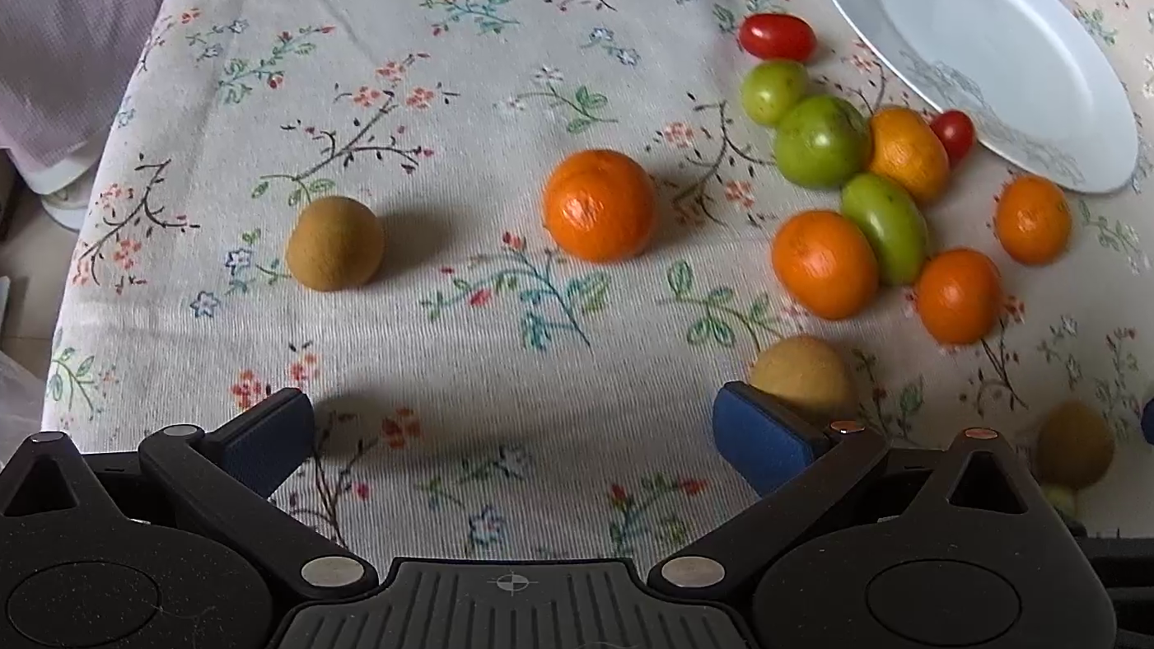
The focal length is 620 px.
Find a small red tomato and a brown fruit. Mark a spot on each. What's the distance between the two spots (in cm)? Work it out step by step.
Small red tomato: at (767, 34), depth ≈ 21.4 cm
Brown fruit: at (337, 242), depth ≈ 15.9 cm
Offset in the image plane ≈ 16.6 cm
Depth offset = 21.4 - 15.9 = 5.5 cm
Total distance = √(offset in the image plane² + depth offset²) = √(16.6² + 5.5²) = 17.5 cm
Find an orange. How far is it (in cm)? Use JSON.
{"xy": [822, 257], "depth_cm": 14.8}
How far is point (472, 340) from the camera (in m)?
0.17
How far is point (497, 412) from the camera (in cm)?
15.4
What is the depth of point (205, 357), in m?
0.16
